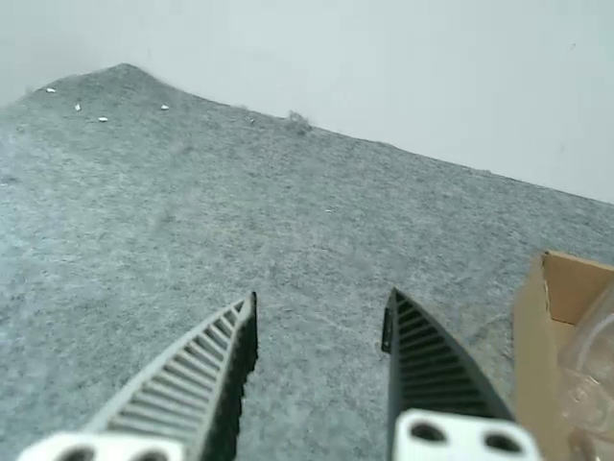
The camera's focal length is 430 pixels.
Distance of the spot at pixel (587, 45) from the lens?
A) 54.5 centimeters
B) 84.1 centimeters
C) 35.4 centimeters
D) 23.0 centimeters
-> C) 35.4 centimeters
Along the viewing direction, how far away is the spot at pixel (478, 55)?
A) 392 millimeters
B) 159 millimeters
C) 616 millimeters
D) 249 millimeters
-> A) 392 millimeters
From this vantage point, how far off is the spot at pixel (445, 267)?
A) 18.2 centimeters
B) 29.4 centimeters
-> B) 29.4 centimeters
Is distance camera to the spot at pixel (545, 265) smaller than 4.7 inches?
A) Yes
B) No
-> B) No
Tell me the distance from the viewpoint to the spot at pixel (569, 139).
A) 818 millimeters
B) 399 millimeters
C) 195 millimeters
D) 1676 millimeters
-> B) 399 millimeters
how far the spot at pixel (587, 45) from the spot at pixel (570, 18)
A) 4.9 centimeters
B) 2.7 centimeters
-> B) 2.7 centimeters
